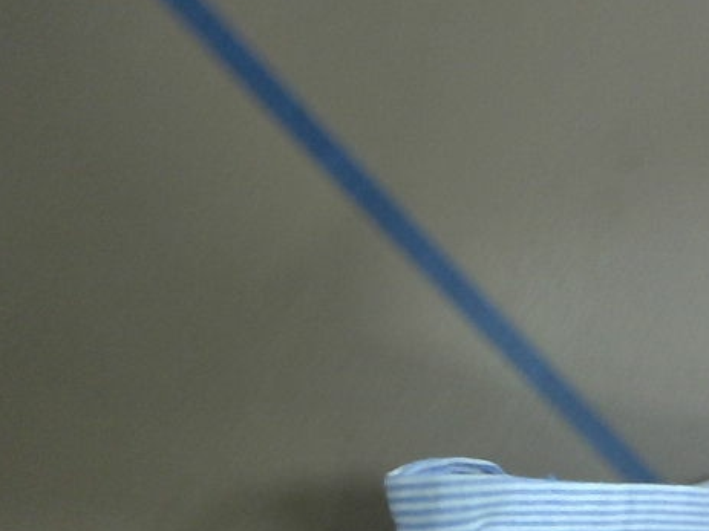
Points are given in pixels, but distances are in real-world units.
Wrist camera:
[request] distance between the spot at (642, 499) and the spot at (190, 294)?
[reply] 14.2 centimeters
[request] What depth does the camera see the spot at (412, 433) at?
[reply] 21.0 centimeters
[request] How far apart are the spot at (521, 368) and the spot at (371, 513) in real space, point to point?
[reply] 6.7 centimeters
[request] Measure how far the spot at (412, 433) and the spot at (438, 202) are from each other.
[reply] 7.4 centimeters
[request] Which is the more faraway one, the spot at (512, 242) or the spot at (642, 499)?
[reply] the spot at (512, 242)
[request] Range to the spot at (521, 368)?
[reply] 22.7 centimeters
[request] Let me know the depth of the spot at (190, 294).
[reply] 19.6 centimeters
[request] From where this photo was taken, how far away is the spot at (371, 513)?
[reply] 20.1 centimeters
